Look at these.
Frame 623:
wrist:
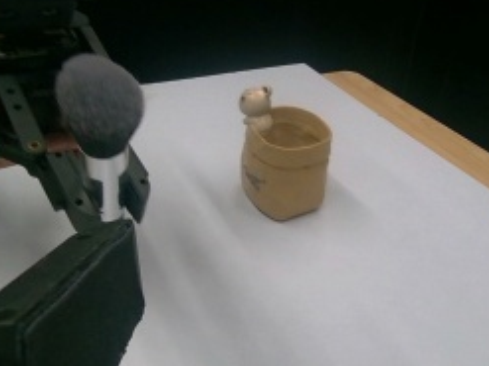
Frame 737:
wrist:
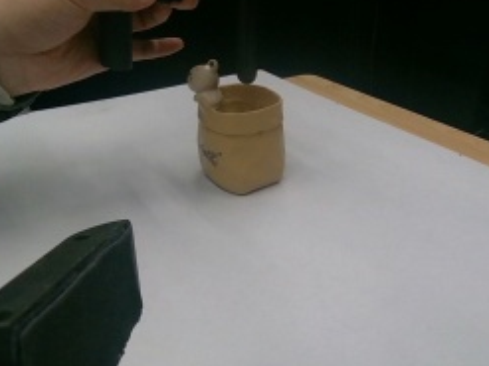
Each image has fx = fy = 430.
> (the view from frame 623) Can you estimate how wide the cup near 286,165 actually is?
The cup near 286,165: about 0.077 meters.
